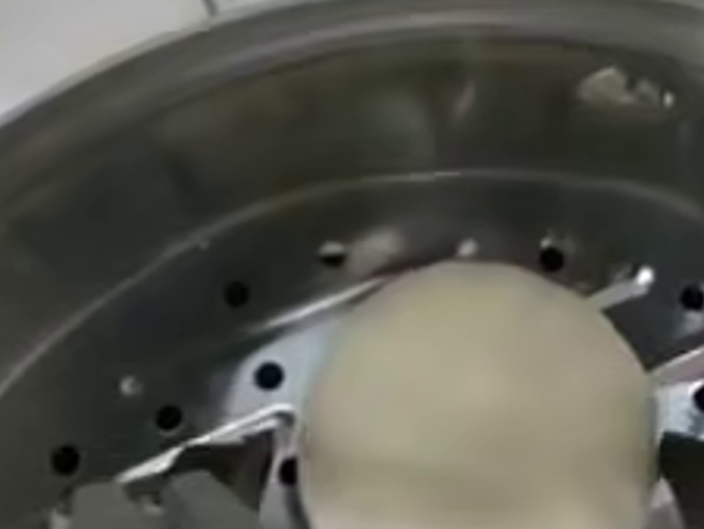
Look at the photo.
Input: The point at (442, 320) and the point at (173, 261): which one is nearer to the camera?
Output: The point at (442, 320).
Input: The point at (176, 76) and the point at (120, 10): which one is nearer to the camera?
Output: The point at (176, 76).
Input: The baozi near (464, 408) and the point at (408, 104): which one is nearer to the camera?
Output: The baozi near (464, 408).
Input: Compute the depth of the point at (636, 23) in camera coordinates. I need it in centimeters.
Output: 19.6 cm.
Input: Would the point at (51, 179) be more than 9 cm from the camera in this shot? Answer yes or no.
Output: Yes.
Input: I need the actual distance from the point at (636, 23) to the baozi near (464, 408), not the on-screen one. I need it in centimeters.
Output: 8.2 cm.
Input: need distance the point at (51, 179) to the point at (176, 76)
I need it in centimeters.
Output: 3.1 cm.
